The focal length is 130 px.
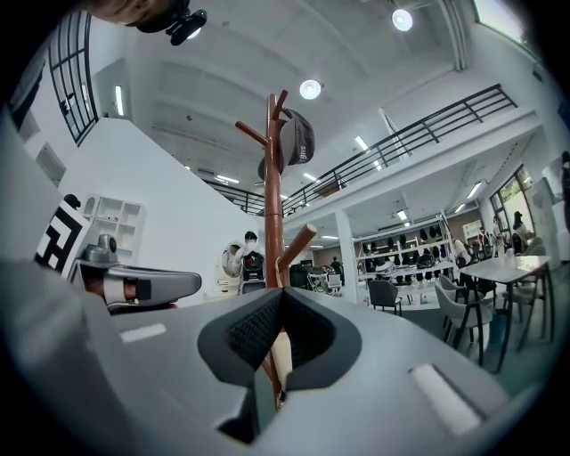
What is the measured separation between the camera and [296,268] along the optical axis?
2.983 metres

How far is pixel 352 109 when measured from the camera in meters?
2.910

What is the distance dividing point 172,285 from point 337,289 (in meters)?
5.080

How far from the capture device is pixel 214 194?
7.338 ft

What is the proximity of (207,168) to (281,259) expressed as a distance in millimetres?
7195

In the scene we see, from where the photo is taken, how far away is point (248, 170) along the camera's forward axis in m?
6.148

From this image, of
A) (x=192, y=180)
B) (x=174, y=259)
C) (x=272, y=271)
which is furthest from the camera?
(x=192, y=180)

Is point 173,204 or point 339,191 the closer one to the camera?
point 173,204

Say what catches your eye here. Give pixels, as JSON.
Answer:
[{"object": "cream handle", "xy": [278, 357]}]

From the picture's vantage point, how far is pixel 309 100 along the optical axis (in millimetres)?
2979

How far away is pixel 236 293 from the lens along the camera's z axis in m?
1.704

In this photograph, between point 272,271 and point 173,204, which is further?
point 173,204

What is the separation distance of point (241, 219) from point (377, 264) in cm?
291.0

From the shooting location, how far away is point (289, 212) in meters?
5.070

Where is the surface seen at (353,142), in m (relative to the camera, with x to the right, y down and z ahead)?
(2.343, -2.844, 3.958)

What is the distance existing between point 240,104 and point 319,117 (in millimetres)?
2478

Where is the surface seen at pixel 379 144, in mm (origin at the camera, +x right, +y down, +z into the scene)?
(2257, -1921, 2550)

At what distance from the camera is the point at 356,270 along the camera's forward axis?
2.589m
